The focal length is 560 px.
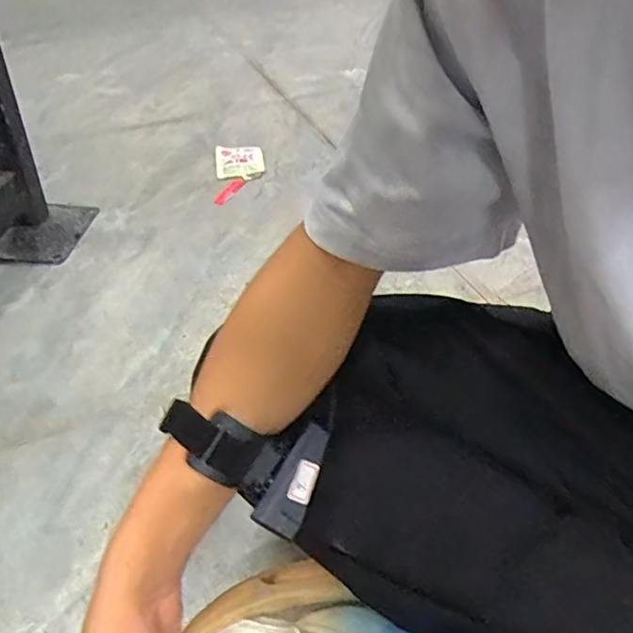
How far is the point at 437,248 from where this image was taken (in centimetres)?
32.3

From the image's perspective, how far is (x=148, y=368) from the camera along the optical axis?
0.674 metres

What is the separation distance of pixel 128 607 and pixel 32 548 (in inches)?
10.63

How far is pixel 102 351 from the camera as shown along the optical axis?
690 millimetres

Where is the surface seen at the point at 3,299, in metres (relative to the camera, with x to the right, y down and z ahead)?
(-0.430, -0.023, 0.761)

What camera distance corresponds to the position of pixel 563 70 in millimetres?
219

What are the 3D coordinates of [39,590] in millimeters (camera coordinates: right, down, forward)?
(-236, 232, 475)

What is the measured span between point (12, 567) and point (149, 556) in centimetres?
27.6

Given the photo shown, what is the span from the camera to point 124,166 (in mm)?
1043

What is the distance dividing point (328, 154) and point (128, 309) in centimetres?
55.4

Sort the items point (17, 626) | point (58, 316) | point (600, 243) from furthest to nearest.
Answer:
point (58, 316) → point (17, 626) → point (600, 243)

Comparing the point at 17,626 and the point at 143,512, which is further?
the point at 17,626

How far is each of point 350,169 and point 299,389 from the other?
0.135 meters

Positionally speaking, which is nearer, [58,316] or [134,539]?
[134,539]

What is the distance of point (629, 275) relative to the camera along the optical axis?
26.1 centimetres

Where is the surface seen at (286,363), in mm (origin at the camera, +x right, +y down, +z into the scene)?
(-18, 28, 337)

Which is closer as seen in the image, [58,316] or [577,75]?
[577,75]

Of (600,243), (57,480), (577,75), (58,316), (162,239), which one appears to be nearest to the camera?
(577,75)

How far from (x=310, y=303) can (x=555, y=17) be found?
7.55 inches

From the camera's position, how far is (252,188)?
989 millimetres

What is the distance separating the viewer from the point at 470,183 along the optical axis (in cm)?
28.2

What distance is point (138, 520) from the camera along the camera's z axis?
0.307 meters

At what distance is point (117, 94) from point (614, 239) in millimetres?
1321
